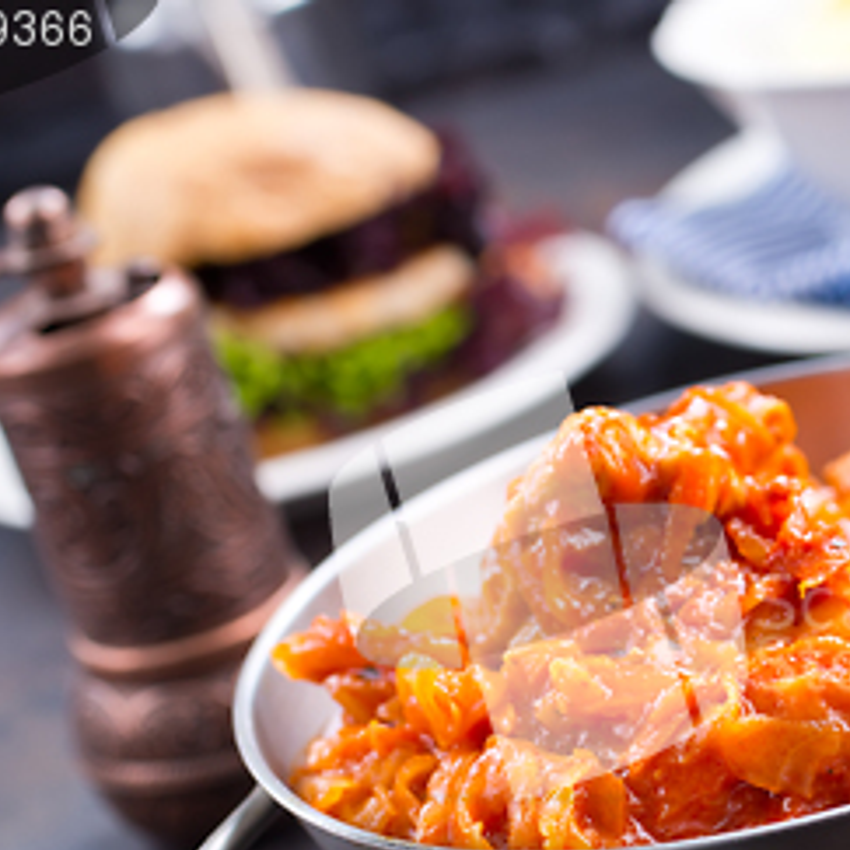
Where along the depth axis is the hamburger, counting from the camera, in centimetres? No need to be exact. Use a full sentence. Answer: The hamburger has a depth from the camera of 71 centimetres.
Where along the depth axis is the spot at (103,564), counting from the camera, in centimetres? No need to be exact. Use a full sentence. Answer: The spot at (103,564) has a depth from the camera of 50 centimetres.
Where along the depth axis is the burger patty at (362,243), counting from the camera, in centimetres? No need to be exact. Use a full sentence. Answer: The burger patty at (362,243) has a depth from the camera of 70 centimetres.
